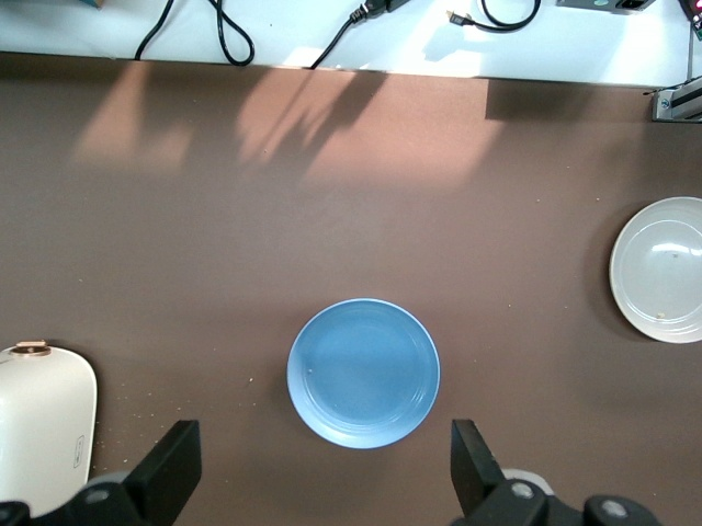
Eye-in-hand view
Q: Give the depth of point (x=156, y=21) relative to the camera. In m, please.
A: 0.548 m.
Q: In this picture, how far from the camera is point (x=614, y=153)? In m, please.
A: 0.584 m.
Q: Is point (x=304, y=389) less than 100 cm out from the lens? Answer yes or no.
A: Yes.
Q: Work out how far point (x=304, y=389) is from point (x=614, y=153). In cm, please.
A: 53.4 cm.
